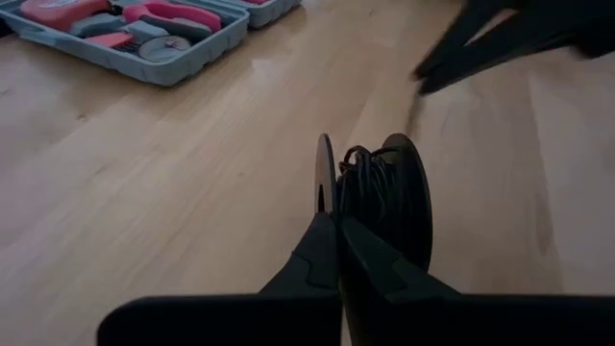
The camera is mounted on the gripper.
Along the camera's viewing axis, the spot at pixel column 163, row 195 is 178 millimeters out.
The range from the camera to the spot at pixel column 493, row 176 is 202 millimeters.
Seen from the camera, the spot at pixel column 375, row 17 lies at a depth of 369 millimeters.
